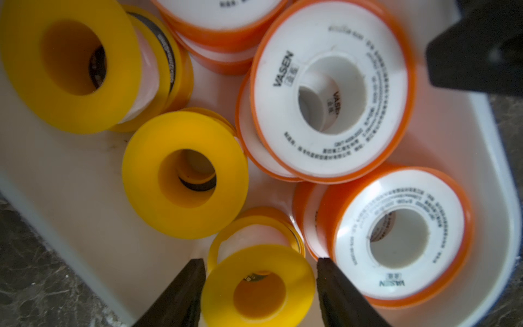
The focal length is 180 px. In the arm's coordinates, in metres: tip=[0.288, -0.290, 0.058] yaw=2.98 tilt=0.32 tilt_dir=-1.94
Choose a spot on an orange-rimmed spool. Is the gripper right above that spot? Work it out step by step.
Orange-rimmed spool: at (402, 283)
Spot straight below the gripper: (259, 266)
Error right in the picture ≈ 0.073 m
Error up in the picture ≈ -0.008 m
Picture right, in the arm's axes = (cos(yaw), sin(yaw)) = (cos(2.98), sin(2.98)) = (-0.987, 0.161)
Picture up, in the arm's axes = (-sin(yaw), cos(yaw)) = (-0.161, -0.987)
Move = error right · picture right + error up · picture up = 0.073 · (-0.987, 0.161) + (-0.008) · (-0.161, -0.987) = (-0.071, 0.020) m
New position = tip + move = (0.288, -0.290) + (-0.071, 0.020) = (0.217, -0.270) m
Distance to move = √((-0.071)² + 0.020²) = 0.074 m
Lined up (within 0.02 m)? 0.074 ≥ 0.02, so no
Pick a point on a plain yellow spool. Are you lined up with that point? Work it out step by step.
Plain yellow spool: at (291, 281)
Spot straight below the gripper: (259, 266)
Error right in the picture ≈ 0.015 m
Error up in the picture ≈ -0.002 m
Picture right, in the arm's axes = (cos(yaw), sin(yaw)) = (cos(2.98), sin(2.98)) = (-0.987, 0.161)
Picture up, in the arm's axes = (-sin(yaw), cos(yaw)) = (-0.161, -0.987)
Move = error right · picture right + error up · picture up = 0.015 · (-0.987, 0.161) + (-0.002) · (-0.161, -0.987) = (-0.014, 0.004) m
New position = tip + move = (0.288, -0.290) + (-0.014, 0.004) = (0.274, -0.286) m
Distance to move = √((-0.014)² + 0.004²) = 0.015 m
Lined up (within 0.02 m)? 0.015 < 0.02, so yes
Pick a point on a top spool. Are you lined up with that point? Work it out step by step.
Top spool: at (338, 81)
Spot straight below the gripper: (259, 266)
Error right in the picture ≈ 0.039 m
Error up in the picture ≈ 0.086 m
Picture right, in the arm's axes = (cos(yaw), sin(yaw)) = (cos(2.98), sin(2.98)) = (-0.987, 0.161)
Picture up, in the arm's axes = (-sin(yaw), cos(yaw)) = (-0.161, -0.987)
Move = error right · picture right + error up · picture up = 0.039 · (-0.987, 0.161) + 0.086 · (-0.161, -0.987) = (-0.052, -0.079) m
New position = tip + move = (0.288, -0.290) + (-0.052, -0.079) = (0.236, -0.369) m
Distance to move = √((-0.052)² + (-0.079)²) = 0.095 m
Lined up (within 0.02 m)? 0.095 ≥ 0.02, so no
